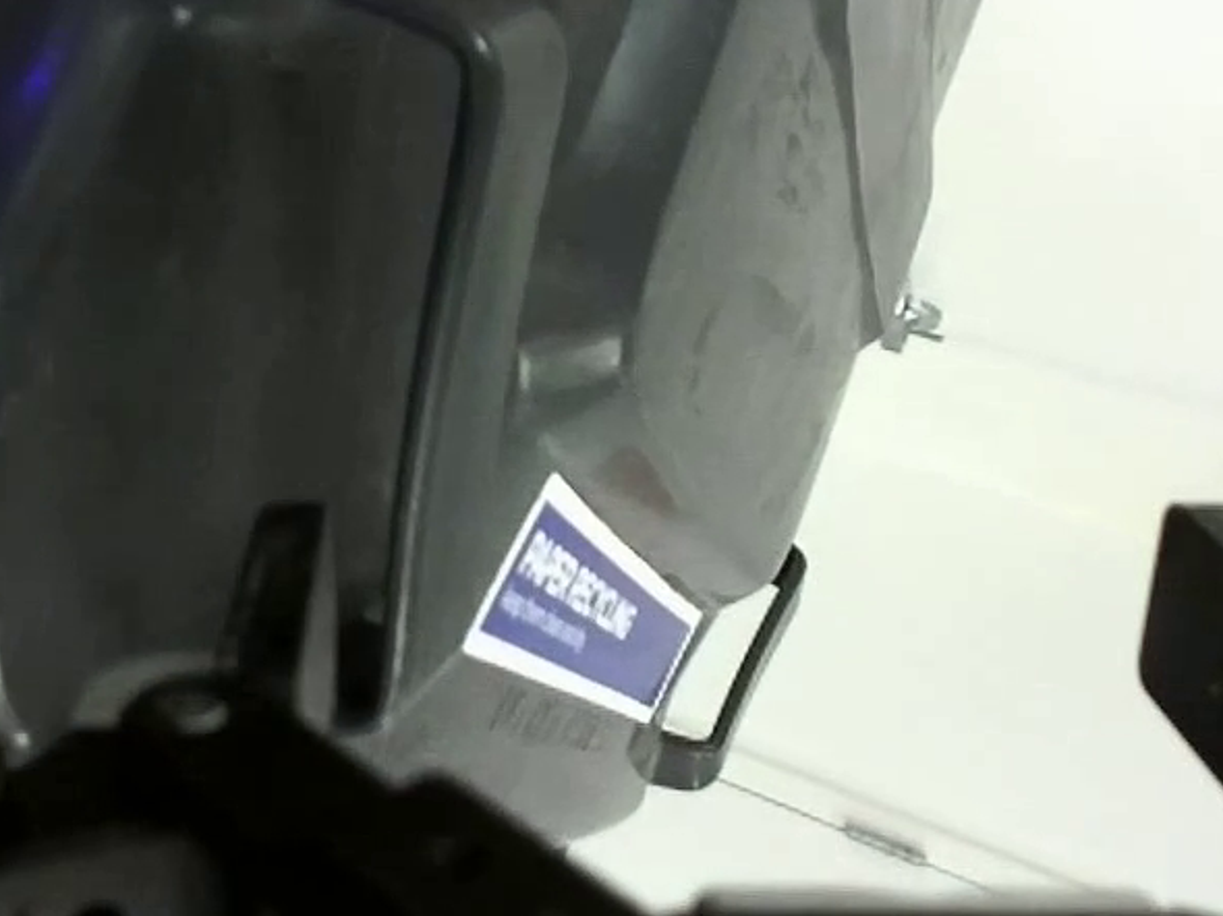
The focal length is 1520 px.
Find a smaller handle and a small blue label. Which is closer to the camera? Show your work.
Smaller handle: pixel (680, 761), depth ~ 45.2 cm
Small blue label: pixel (589, 620), depth ~ 32.0 cm
Depths: 32.0 < 45.2
Closer: small blue label
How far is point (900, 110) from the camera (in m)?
0.349
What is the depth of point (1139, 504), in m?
2.408
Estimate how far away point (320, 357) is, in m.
0.188
